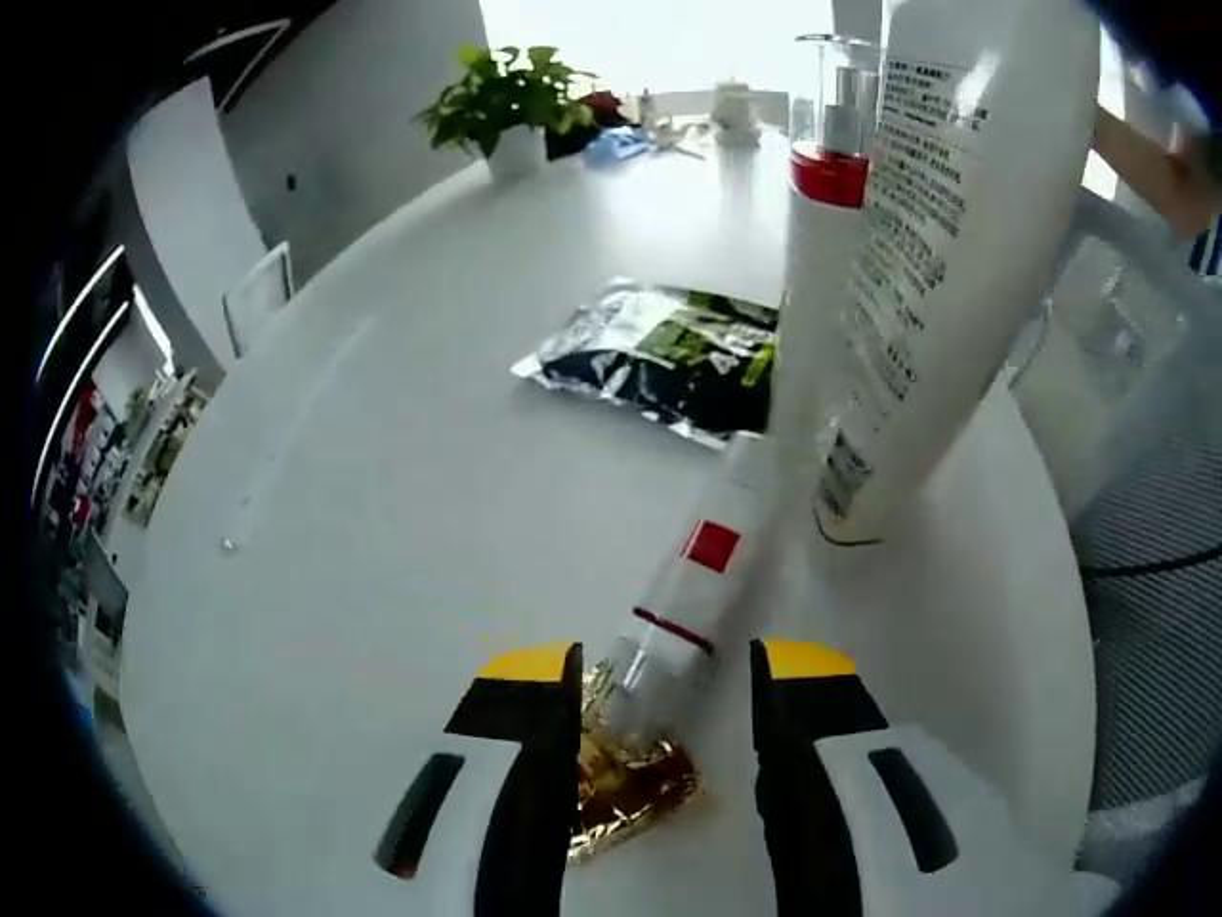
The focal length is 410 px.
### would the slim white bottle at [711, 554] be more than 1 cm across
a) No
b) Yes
b)

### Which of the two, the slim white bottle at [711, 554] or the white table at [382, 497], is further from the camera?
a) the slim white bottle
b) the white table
b)

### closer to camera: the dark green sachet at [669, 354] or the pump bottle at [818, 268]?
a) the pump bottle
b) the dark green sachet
a)

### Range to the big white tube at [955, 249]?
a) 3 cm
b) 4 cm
b)

